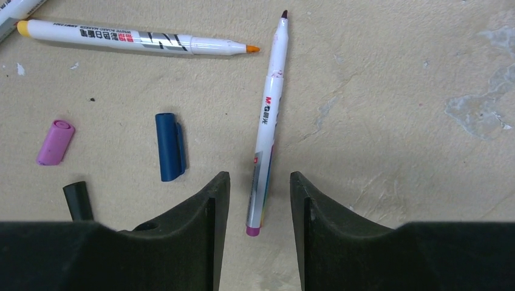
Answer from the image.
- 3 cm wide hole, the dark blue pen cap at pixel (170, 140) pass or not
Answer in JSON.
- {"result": true}
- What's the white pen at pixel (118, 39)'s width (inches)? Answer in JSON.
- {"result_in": 0.4}
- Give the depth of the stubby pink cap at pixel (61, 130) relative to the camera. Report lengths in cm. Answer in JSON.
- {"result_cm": 16.1}
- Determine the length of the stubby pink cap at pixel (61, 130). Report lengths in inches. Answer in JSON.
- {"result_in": 1.2}
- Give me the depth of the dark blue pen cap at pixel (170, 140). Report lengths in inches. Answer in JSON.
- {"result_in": 6.1}
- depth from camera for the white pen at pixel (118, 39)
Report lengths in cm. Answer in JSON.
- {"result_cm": 14.0}
